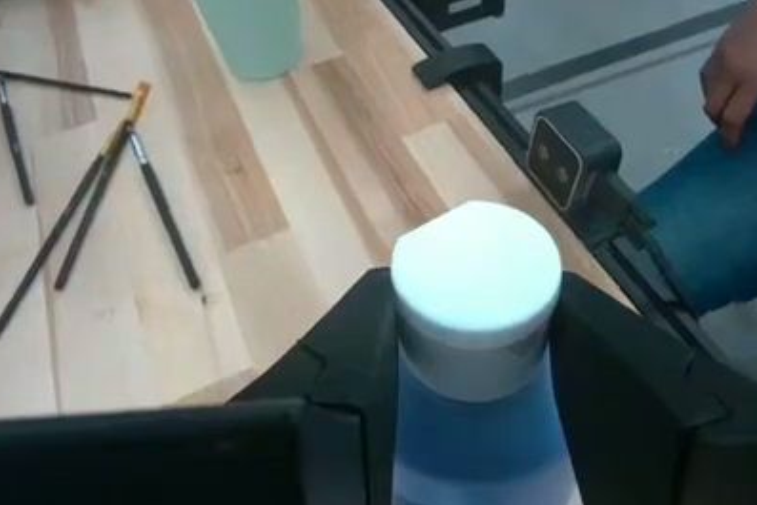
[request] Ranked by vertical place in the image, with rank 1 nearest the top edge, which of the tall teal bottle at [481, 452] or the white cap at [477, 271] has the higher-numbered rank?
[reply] The tall teal bottle.
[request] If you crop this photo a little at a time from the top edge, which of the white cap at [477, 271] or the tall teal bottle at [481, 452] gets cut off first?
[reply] The white cap.
